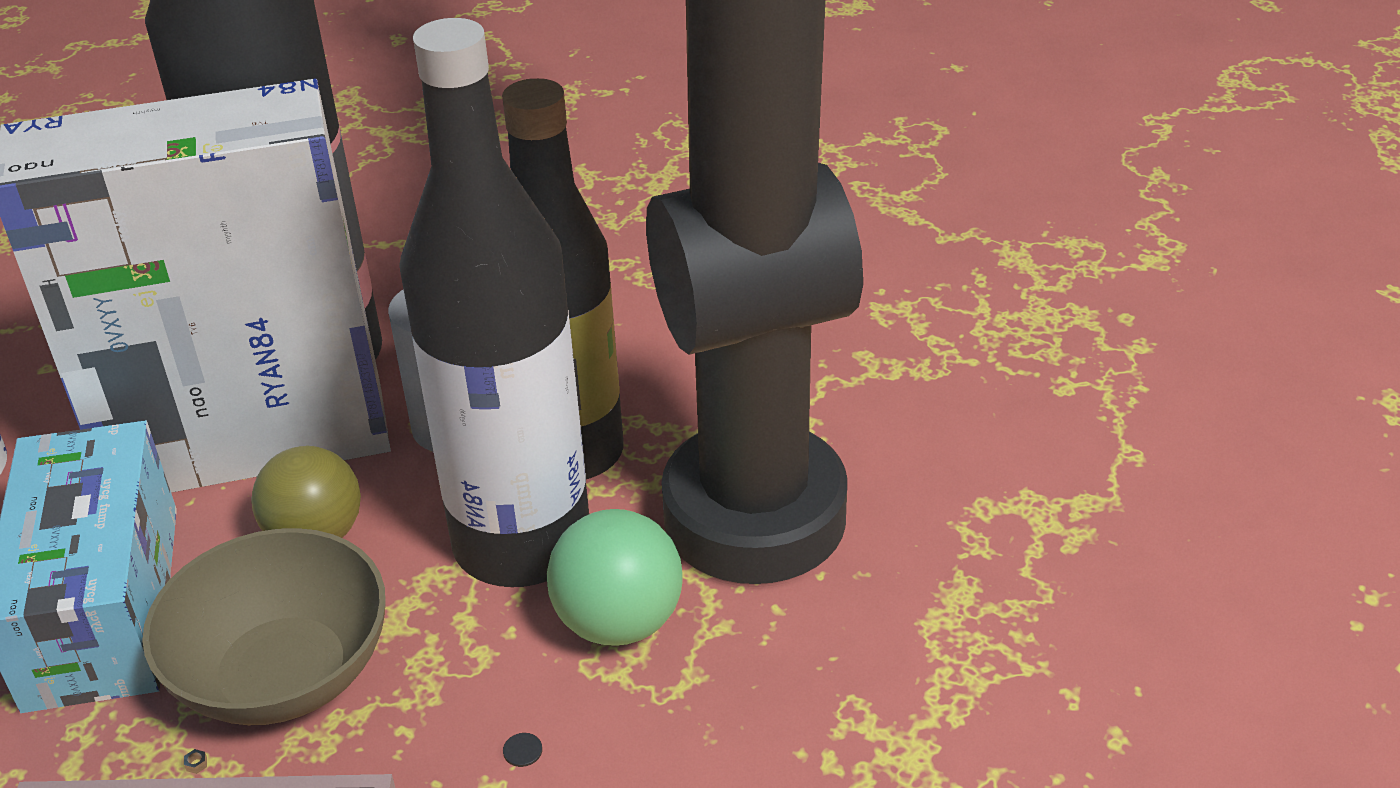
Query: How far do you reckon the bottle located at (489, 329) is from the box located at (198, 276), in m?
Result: 0.187
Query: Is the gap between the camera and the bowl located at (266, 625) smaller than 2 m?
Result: Yes
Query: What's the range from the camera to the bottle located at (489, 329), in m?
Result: 0.731
